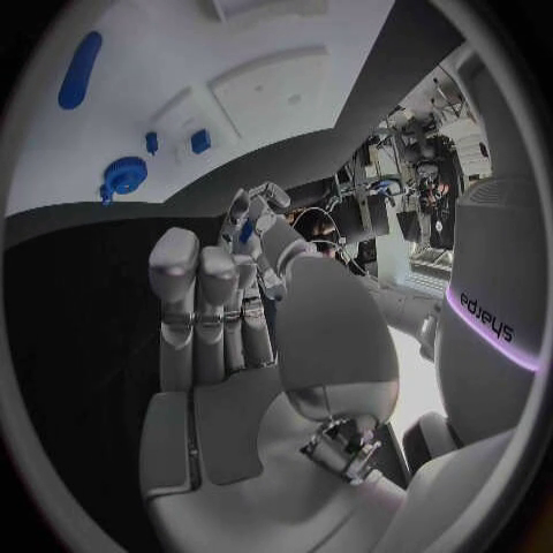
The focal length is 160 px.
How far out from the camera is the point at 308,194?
1.331 m

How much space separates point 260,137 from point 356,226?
1322mm

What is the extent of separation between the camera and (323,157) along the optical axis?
1.145 feet

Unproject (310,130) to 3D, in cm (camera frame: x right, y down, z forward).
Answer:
(6.7, -20.1, 21.7)

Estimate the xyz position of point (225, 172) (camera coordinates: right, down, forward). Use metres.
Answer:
(-0.102, -0.182, 0.301)

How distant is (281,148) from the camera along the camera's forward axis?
0.267m

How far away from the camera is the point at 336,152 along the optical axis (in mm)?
327

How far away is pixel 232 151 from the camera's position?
0.734 feet

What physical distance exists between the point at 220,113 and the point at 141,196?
0.685ft

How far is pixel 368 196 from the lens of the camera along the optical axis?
45.35 inches

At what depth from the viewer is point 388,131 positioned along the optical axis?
70.1 cm

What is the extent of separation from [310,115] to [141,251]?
2.501 feet

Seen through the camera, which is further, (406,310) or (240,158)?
(406,310)

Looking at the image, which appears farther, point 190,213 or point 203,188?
point 190,213

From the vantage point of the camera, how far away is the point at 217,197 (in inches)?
17.51

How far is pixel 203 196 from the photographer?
388mm

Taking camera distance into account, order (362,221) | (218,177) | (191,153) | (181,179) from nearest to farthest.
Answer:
(191,153) → (181,179) → (218,177) → (362,221)

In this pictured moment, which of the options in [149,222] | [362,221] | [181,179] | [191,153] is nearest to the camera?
[191,153]

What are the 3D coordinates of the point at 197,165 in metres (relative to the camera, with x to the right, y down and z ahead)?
(-0.127, -0.151, 0.221)

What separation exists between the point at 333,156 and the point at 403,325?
0.426 m

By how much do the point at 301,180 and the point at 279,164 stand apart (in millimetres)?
218

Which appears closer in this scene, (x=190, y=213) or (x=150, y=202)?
(x=150, y=202)

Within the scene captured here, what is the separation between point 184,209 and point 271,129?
0.349m
